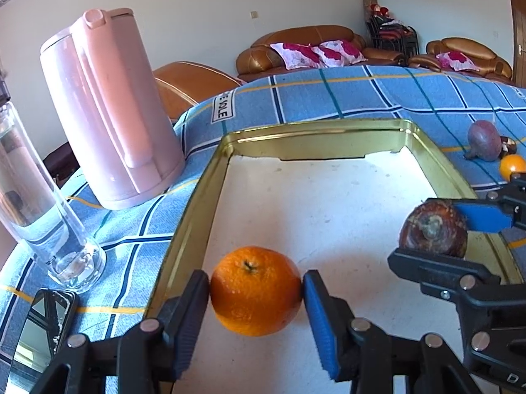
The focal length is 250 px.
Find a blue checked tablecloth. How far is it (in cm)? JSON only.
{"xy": [408, 95], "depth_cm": 30.1}
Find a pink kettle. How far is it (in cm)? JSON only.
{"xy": [113, 108], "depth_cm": 17.4}
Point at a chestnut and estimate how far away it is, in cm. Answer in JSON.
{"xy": [433, 227], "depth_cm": 10.6}
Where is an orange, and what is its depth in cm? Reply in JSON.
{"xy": [256, 290], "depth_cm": 10.5}
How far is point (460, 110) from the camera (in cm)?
27.4
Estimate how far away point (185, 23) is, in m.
1.85
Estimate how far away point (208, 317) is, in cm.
15.1
